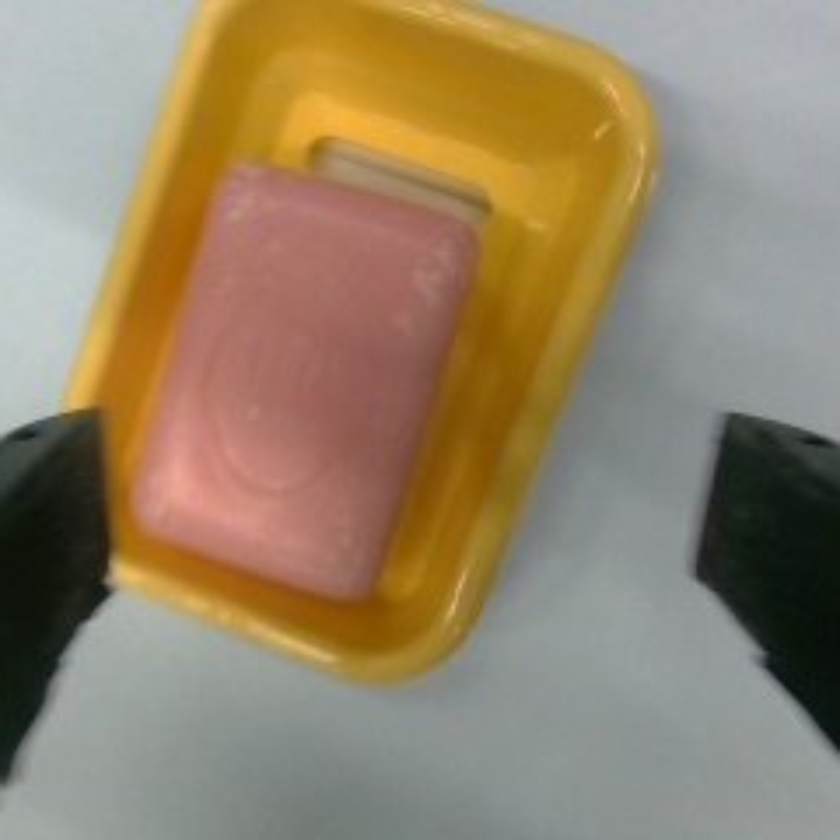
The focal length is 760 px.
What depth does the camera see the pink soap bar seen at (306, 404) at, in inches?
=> 5.6 in
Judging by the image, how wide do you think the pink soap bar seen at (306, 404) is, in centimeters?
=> 5.1 cm
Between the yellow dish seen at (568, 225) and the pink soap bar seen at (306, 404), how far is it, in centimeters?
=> 6.4 cm
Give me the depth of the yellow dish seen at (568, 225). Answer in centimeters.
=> 15.2 cm
